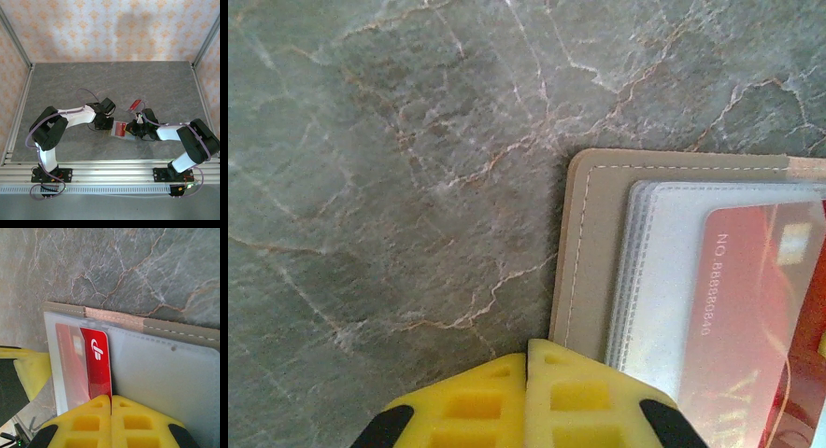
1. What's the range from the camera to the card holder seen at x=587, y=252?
8.3 cm.
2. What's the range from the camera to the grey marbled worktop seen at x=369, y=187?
7.1 cm.
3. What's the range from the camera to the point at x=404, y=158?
7.1 cm.
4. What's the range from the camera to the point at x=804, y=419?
11.6 cm.
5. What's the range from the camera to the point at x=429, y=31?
6.5 cm.
